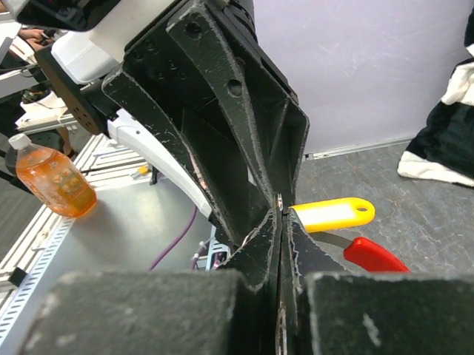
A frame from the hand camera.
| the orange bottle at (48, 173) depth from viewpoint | 25.2 inches. |
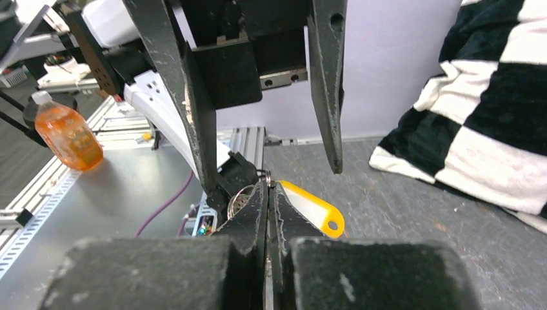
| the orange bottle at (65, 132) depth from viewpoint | 24.9 inches. |
